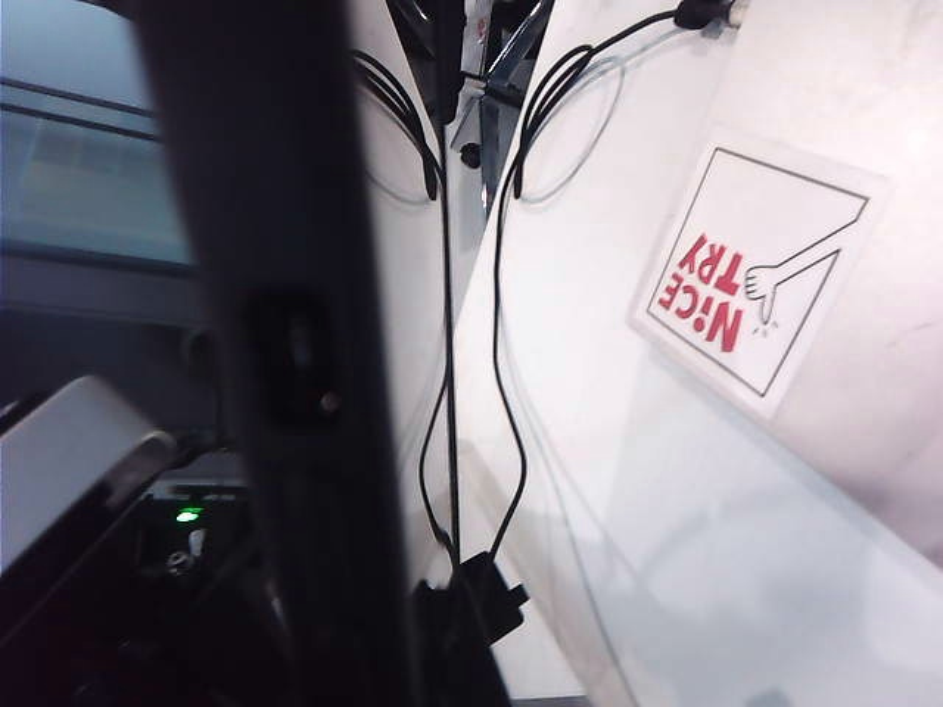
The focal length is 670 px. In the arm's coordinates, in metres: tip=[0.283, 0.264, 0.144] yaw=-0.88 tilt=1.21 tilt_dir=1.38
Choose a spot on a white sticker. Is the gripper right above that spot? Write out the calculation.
White sticker: pixel (774, 221)
Going straight down, the gripper lands: right of the picture
Error right in the picture ~ -0.054 m
Error up in the picture ~ 0.126 m
Picture right, in the arm's axes = (cos(yaw), sin(yaw)) = (cos(-0.88), sin(-0.88)) = (0.637, -0.771)
Picture up, in the arm's axes = (-sin(yaw), cos(yaw)) = (0.771, 0.637)
Move = error right * picture right + error up * picture up = -0.054 * (0.637, -0.771) + 0.126 * (0.771, 0.637) = (0.063, 0.122) m
Goal = tip + move = (0.283, 0.264) + (0.063, 0.122) = (0.346, 0.386) m
Length of the move = sqrt(0.063**2 + 0.122**2) = 0.137 m
Lined up (within 0.02 m)? 0.137 >= 0.02, so no
